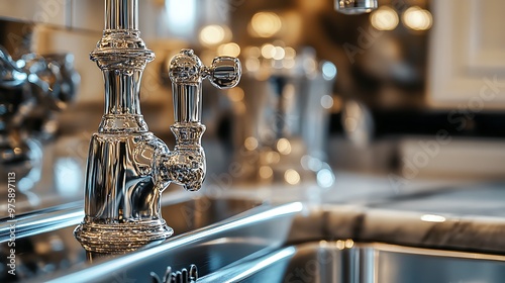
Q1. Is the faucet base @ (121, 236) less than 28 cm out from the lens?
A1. No

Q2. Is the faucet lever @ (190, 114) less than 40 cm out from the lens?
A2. No

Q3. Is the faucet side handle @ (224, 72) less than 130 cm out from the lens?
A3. Yes

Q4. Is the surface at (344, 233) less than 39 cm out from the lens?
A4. No

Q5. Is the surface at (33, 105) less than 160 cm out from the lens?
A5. Yes

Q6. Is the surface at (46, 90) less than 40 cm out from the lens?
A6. No

